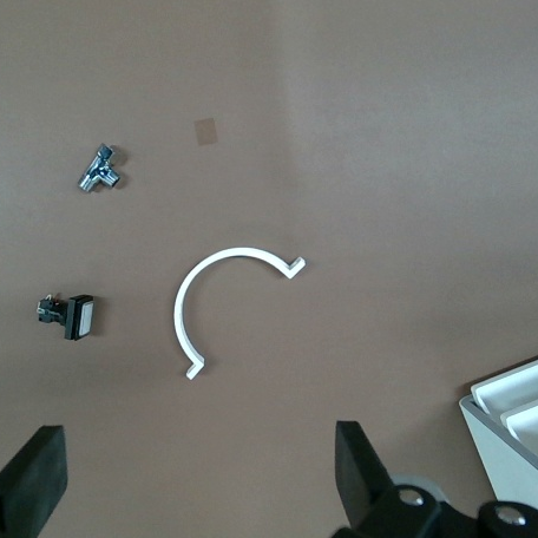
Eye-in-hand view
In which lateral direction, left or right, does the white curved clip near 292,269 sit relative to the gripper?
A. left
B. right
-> B. right
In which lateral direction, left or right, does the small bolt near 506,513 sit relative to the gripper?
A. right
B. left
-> A. right
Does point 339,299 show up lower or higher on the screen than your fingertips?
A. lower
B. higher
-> B. higher
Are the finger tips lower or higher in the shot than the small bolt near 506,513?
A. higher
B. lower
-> A. higher
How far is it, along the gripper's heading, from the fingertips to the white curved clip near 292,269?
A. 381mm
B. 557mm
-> A. 381mm
